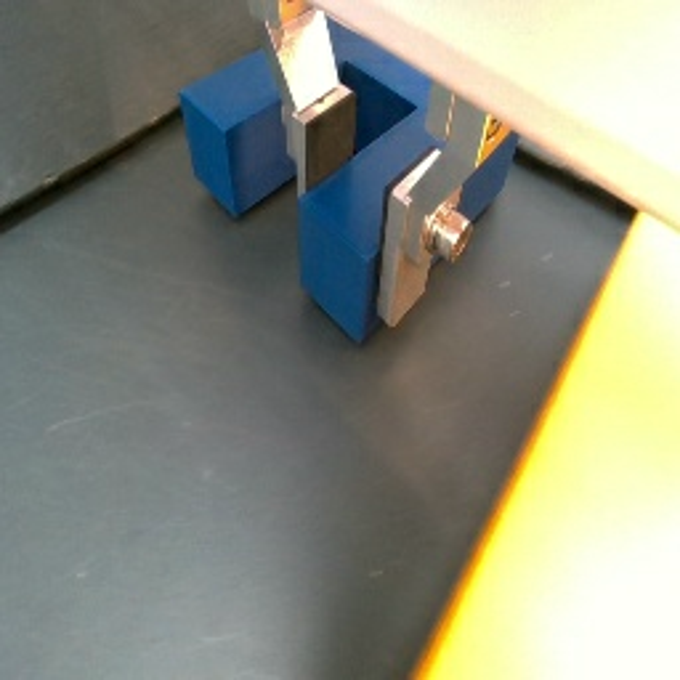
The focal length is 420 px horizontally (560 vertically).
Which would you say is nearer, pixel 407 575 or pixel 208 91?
pixel 407 575

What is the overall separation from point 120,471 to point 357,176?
0.109 m

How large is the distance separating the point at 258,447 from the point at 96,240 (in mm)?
104

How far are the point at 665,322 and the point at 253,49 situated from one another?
8.78 inches

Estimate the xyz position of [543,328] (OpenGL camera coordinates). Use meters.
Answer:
(0.079, 0.004, -0.155)

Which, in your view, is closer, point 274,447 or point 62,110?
point 274,447

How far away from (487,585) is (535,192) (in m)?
0.165

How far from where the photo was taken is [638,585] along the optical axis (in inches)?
2.95

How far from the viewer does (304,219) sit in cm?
15.1

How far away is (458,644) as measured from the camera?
0.229 feet

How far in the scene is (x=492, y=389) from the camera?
0.141 metres

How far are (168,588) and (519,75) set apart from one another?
11.5 centimetres

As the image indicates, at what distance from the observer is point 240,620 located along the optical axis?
10.4 cm

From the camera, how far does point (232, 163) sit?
176mm

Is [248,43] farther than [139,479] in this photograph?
Yes

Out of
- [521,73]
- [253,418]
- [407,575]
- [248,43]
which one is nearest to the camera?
[521,73]

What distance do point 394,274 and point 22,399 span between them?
124mm

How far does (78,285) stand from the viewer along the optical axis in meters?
0.158

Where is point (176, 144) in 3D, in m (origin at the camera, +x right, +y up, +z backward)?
(-0.078, 0.075, -0.208)

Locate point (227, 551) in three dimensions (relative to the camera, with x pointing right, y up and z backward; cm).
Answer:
(-2.8, -4.2, -11.2)

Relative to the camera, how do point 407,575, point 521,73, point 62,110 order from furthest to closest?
point 62,110 > point 407,575 > point 521,73

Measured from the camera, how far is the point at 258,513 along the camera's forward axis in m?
0.118

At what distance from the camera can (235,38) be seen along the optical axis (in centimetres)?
23.0
